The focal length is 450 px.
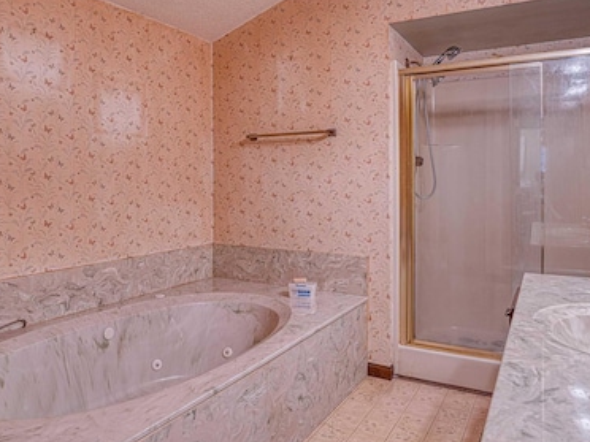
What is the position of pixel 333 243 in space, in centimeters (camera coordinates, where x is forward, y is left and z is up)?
(284, -23, -12)

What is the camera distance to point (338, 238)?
2.82 meters

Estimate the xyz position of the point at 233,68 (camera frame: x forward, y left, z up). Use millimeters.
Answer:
(3039, 429, 1063)

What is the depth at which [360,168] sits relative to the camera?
271 cm

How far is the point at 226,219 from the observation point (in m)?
3.19

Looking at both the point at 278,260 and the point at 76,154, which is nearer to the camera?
the point at 76,154

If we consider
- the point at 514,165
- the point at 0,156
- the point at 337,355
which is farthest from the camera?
the point at 514,165

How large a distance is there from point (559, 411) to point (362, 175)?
193 centimetres

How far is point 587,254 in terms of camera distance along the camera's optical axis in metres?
2.56

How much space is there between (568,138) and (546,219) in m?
0.48

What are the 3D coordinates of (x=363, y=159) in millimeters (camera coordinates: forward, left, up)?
(2699, -403, 378)

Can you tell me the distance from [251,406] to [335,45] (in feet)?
6.75

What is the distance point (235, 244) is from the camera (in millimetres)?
3152

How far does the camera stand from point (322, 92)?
9.11 feet

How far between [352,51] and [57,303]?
2.13 meters

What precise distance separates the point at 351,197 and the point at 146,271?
1.30 meters

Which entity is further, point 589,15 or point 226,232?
point 226,232

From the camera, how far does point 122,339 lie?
2300 mm

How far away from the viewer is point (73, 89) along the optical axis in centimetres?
220

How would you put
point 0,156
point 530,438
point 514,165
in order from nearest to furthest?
point 530,438 < point 0,156 < point 514,165

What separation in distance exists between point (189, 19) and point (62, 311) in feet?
6.08

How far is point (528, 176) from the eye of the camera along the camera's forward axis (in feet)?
9.20
